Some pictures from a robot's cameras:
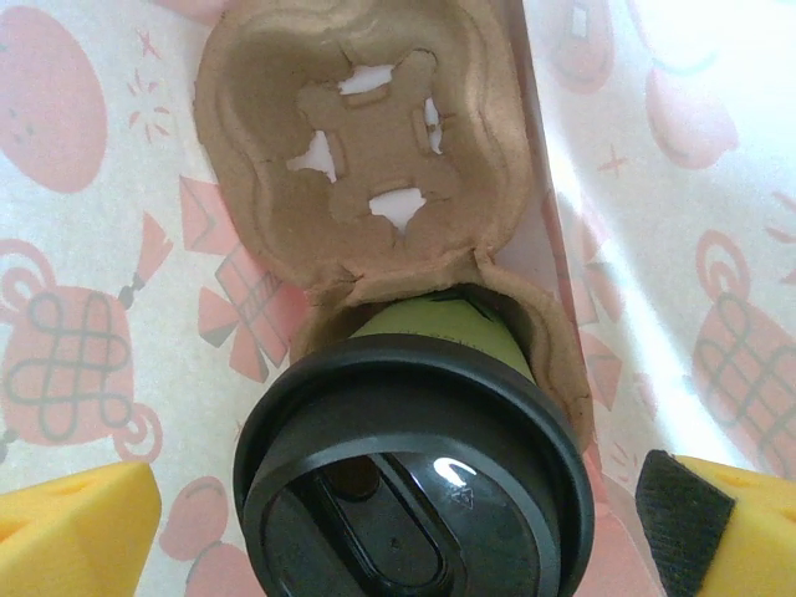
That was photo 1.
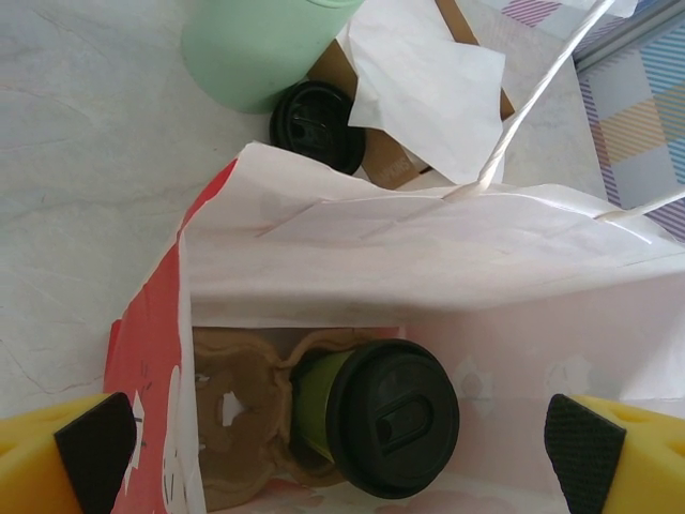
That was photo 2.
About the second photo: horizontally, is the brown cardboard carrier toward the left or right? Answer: left
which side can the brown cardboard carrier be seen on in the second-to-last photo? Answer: left
